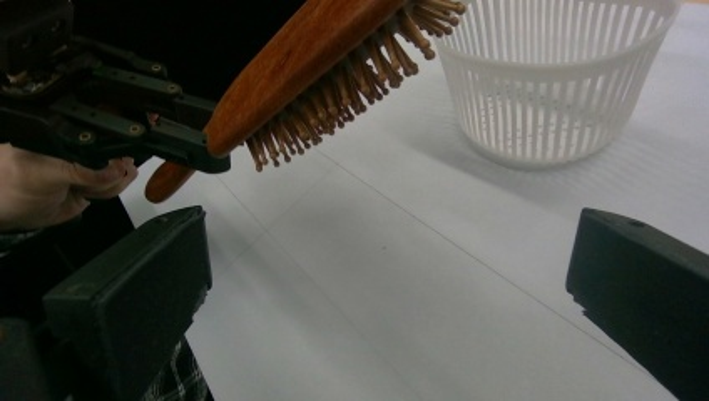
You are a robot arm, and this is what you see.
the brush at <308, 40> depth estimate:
11.7 cm
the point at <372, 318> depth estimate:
25.4 cm
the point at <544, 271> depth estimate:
23.0 cm
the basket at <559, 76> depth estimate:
20.0 cm
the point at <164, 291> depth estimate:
7.0 cm
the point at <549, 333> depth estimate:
21.0 cm
